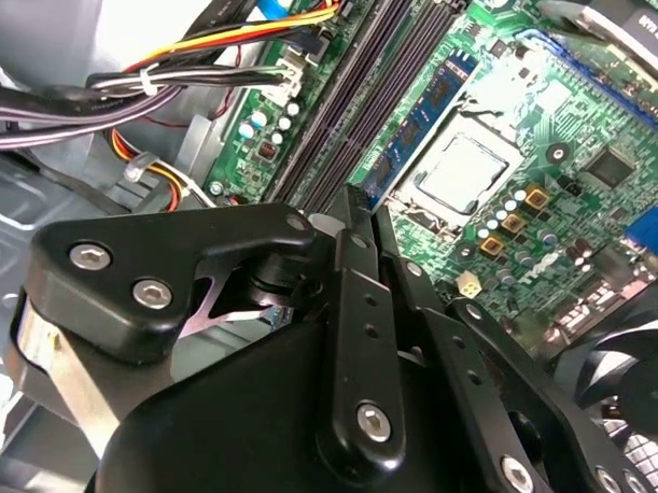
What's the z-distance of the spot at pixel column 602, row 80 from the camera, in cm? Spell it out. Nineteen centimetres
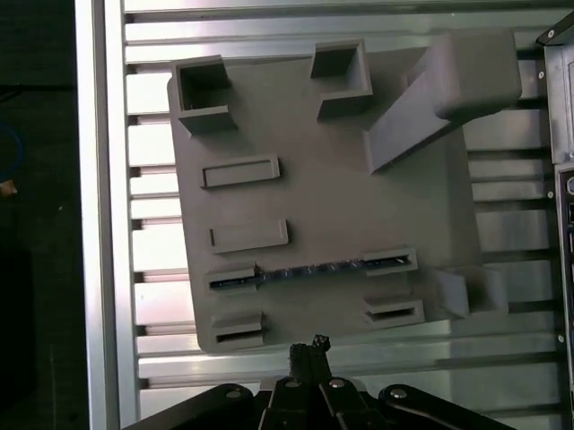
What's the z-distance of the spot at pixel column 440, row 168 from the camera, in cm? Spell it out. Twenty-seven centimetres
